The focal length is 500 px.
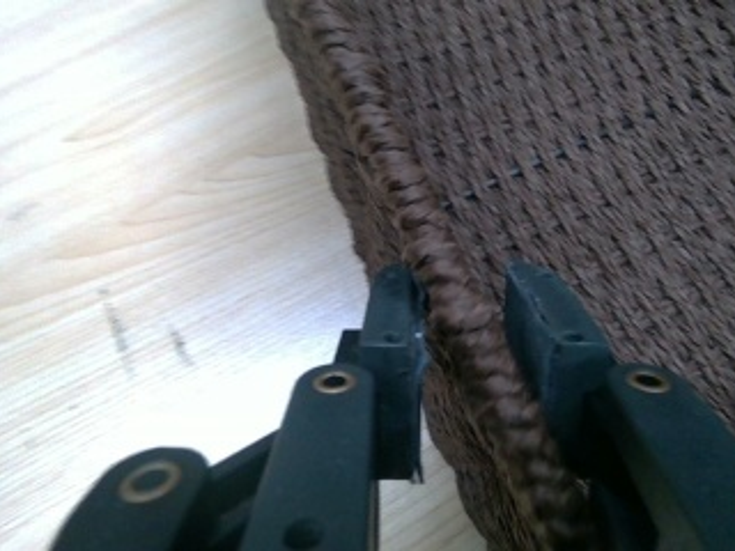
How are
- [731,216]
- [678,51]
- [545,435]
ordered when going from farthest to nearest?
[678,51], [731,216], [545,435]

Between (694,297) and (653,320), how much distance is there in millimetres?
20

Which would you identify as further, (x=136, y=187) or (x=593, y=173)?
(x=136, y=187)

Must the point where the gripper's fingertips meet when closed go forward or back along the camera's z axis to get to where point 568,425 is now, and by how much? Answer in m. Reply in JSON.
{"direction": "back", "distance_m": 0.034}

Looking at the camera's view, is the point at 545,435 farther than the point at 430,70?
No

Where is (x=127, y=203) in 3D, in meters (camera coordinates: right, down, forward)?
(-0.106, -0.032, 0.231)

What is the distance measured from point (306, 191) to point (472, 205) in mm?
73

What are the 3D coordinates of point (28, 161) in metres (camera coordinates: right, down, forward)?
(-0.156, -0.053, 0.244)

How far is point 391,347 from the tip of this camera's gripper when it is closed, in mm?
39

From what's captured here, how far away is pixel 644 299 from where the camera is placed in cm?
18.3

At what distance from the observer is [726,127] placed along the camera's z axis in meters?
0.204

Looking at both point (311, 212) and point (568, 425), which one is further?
point (311, 212)

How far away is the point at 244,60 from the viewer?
25.1 cm

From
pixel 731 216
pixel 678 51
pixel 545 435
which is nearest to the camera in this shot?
pixel 545 435

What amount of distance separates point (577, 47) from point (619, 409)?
21.5 centimetres

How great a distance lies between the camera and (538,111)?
21.5 centimetres

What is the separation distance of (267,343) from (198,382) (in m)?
0.030

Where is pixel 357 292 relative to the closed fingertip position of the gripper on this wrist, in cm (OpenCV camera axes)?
(-2.4, 0.0, 9.4)

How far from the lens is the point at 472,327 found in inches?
3.37

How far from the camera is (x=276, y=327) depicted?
0.205 metres

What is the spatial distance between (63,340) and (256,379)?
8.2cm

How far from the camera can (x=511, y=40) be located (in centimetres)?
23.0

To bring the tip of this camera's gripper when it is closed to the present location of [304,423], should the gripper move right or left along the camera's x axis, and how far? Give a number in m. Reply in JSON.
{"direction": "left", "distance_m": 0.028}

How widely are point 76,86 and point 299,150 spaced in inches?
4.69

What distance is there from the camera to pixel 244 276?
213 mm

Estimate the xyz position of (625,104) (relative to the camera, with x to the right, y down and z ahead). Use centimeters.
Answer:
(11.5, -7.7, 21.2)

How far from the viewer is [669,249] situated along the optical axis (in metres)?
0.188
